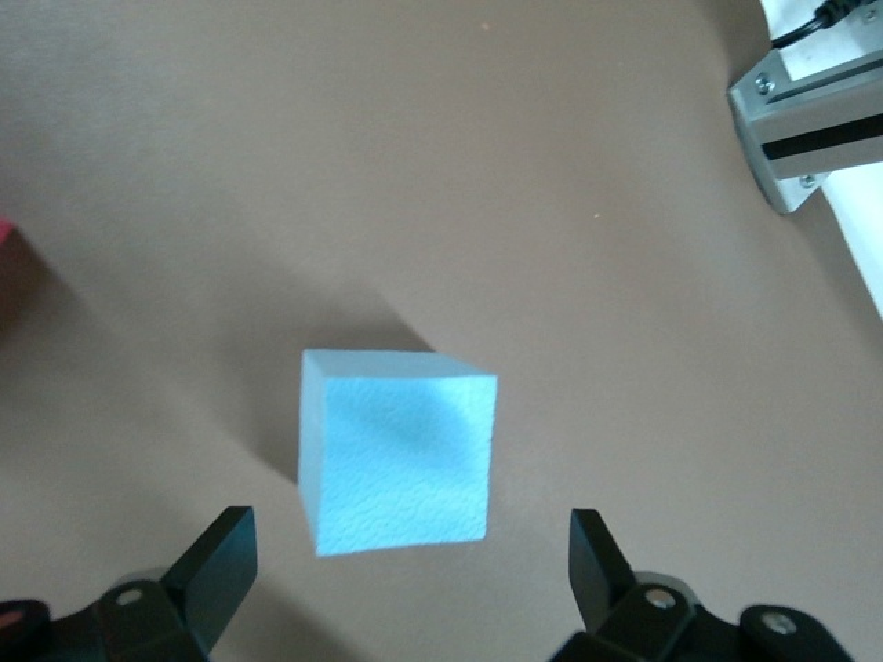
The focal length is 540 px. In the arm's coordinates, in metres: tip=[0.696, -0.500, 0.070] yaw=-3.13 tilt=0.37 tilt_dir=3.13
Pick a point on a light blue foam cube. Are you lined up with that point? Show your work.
Light blue foam cube: at (398, 447)
Spot straight below the gripper: (399, 520)
Error right in the image ≈ 0.000 m
Error up in the image ≈ 0.025 m
Image right, in the arm's axes = (cos(yaw), sin(yaw)) = (cos(-3.13), sin(-3.13)) = (-1.000, -0.012)
Image up, in the arm's axes = (-sin(yaw), cos(yaw)) = (0.012, -1.000)
Move = error right × image right + error up × image up = 0.000 × (-1.000, -0.012) + 0.025 × (0.012, -1.000) = (0.000, -0.025) m
Target = tip + move = (0.696, -0.500) + (0.000, -0.025) = (0.696, -0.525) m
Distance to move = √(0.000² + (-0.025)²) = 0.025 m
Lined up (within 0.02 m)? 0.025 ≥ 0.02, so no
